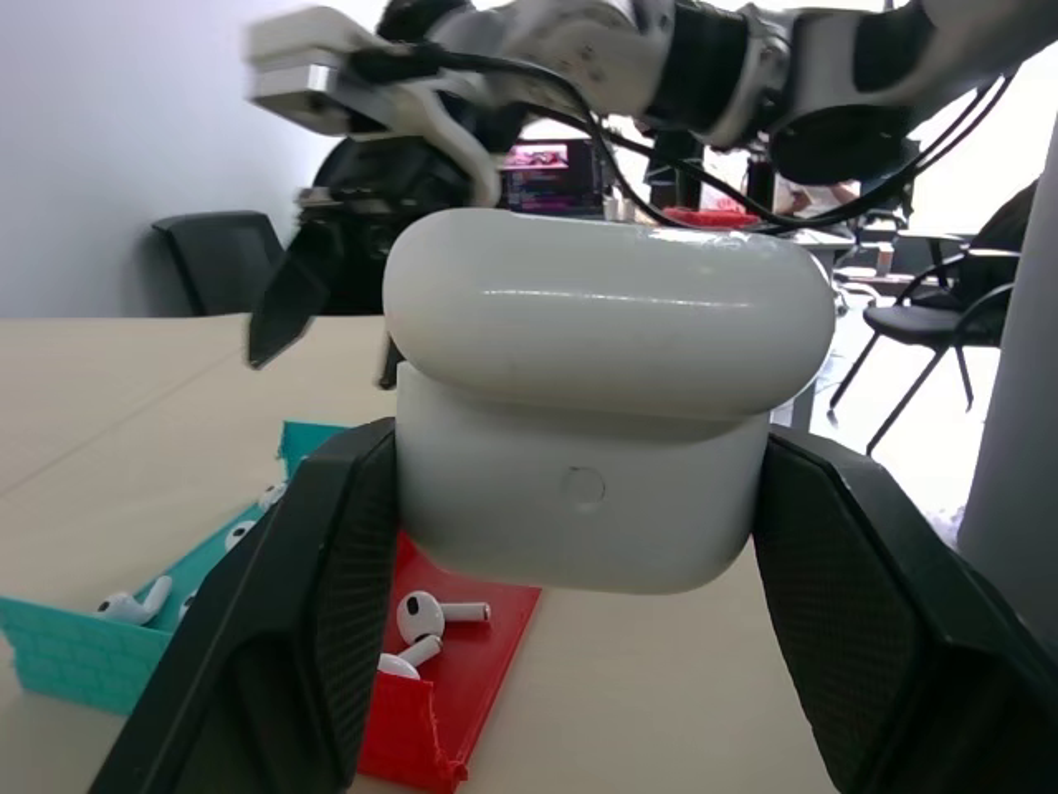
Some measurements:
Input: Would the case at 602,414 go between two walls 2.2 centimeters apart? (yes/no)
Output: no
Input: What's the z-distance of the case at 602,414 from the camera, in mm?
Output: 83
